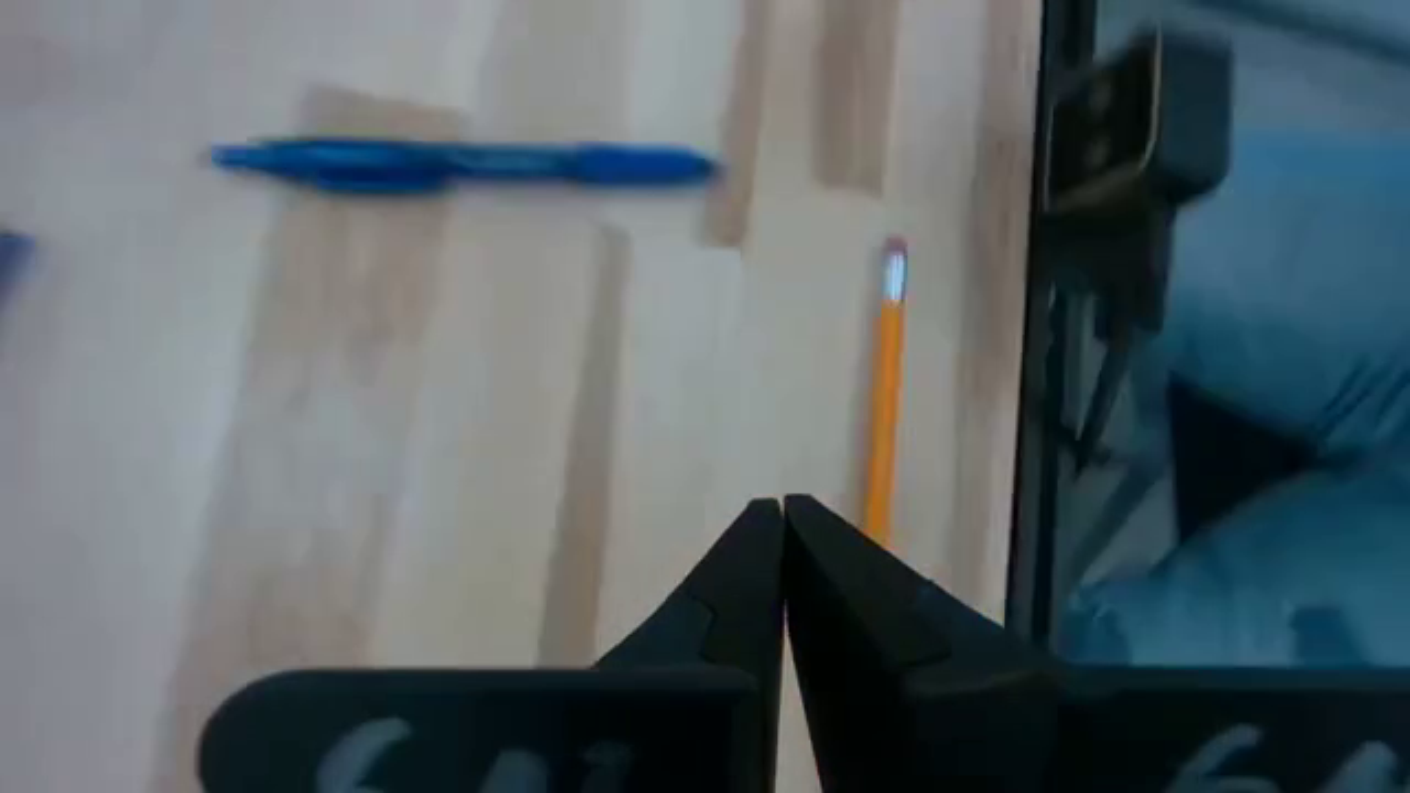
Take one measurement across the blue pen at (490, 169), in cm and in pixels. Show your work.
Physical size ≈ 13.8 cm
Endpoints: (214, 163), (714, 174)
Size in pixels = √((714 − 214)² + (174 − 163)²) = 500 px
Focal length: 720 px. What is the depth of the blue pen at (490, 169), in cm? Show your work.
Distance from the camera = focal length × physical size ÷ size in pixels = 720 × 13.8 ÷ 500 = 19.9 cm
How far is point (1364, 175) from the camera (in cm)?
27.0
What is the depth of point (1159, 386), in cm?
24.1
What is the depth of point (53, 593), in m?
0.173
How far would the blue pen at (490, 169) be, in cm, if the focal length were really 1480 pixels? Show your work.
Distance from the camera = focal length × physical size ÷ size in pixels = 1480 × 13.8 ÷ 500 = 40.8 cm
